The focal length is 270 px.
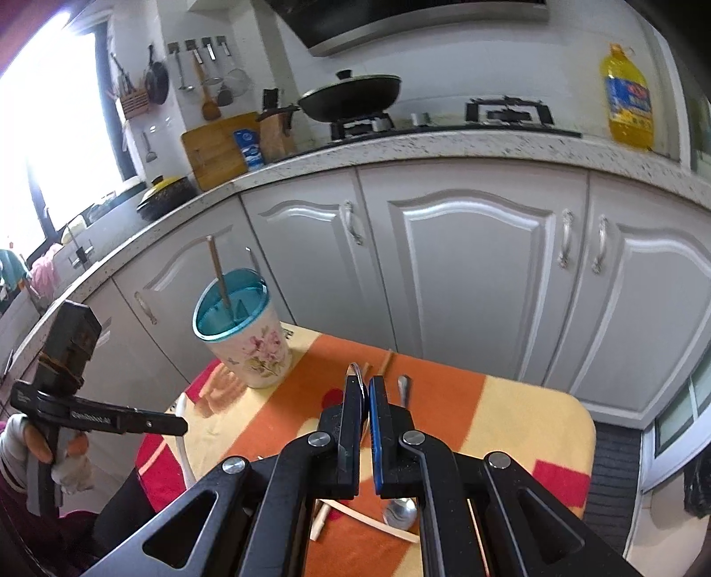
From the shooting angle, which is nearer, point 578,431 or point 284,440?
point 578,431

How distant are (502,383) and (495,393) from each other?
0.02 metres

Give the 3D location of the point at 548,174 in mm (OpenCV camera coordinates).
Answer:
(302, -222, 314)

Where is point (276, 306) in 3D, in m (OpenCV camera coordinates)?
(-0.306, -0.031, 0.999)

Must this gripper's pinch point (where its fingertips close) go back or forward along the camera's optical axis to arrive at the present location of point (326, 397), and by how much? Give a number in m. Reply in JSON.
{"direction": "forward", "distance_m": 0.217}

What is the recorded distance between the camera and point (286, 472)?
0.208 feet

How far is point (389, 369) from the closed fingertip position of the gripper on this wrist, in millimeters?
234

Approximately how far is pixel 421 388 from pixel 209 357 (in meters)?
0.73

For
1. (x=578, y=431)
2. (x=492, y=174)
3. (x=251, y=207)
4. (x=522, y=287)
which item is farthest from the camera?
(x=251, y=207)

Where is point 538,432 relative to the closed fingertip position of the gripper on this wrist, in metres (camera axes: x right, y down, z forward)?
(0.193, 0.091, 0.099)

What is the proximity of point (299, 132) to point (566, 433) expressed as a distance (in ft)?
4.38

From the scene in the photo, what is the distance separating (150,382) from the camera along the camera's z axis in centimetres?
61.8

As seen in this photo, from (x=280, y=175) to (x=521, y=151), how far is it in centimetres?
53.4

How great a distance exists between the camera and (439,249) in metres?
0.53

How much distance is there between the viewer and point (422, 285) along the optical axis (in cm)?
62.1

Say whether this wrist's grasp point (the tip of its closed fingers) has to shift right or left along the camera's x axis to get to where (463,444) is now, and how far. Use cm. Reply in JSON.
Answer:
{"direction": "right", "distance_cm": 11.0}

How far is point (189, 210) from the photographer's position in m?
0.62

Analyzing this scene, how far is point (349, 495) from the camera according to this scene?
67mm

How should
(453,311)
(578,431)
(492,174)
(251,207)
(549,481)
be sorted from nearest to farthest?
(549,481) → (578,431) → (492,174) → (453,311) → (251,207)

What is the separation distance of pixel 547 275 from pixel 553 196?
0.508 feet

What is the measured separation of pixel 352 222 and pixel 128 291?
0.61 meters

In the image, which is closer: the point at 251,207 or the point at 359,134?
the point at 359,134

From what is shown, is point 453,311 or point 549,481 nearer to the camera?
point 549,481

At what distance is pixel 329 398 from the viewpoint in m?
0.34

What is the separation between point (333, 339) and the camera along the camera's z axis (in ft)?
1.41

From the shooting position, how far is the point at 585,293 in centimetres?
39.1

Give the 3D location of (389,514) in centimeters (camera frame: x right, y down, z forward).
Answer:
(2.9, 18.6, 20.4)
